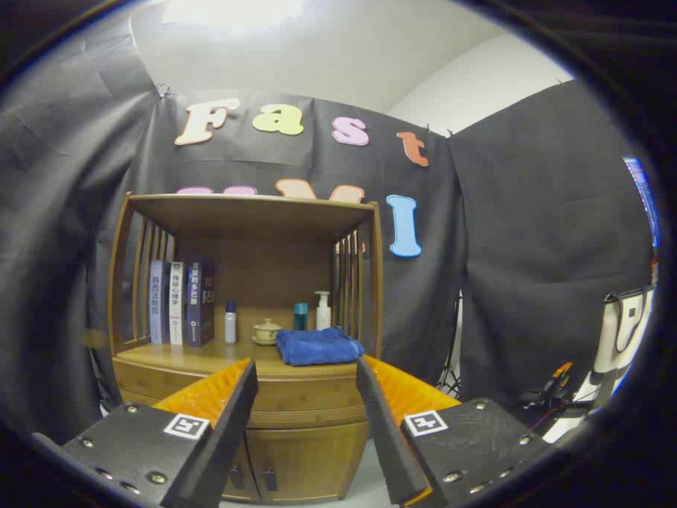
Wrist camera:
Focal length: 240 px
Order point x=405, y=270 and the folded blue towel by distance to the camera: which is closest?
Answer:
the folded blue towel
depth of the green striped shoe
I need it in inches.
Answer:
can't see any green striped shoe
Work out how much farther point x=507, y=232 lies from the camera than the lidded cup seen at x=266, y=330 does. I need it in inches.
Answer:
approximately 9.7in
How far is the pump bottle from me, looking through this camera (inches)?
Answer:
approximately 27.0in
